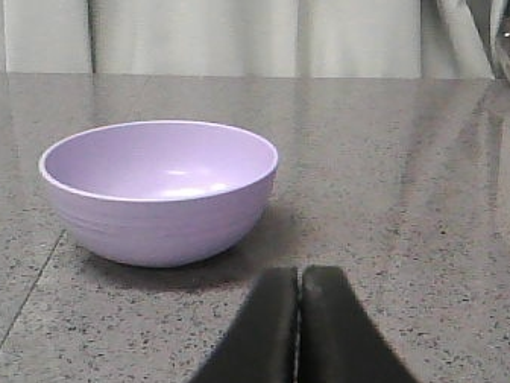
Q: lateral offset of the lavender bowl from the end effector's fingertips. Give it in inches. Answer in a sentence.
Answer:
To be in line with the lavender bowl, the fingertips should slide 2.5 in to the left.
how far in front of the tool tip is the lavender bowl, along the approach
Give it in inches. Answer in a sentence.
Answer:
Ignoring sideways offset, the lavender bowl is ahead of the fingertips along the gripper's pointing direction by 9.4 in.
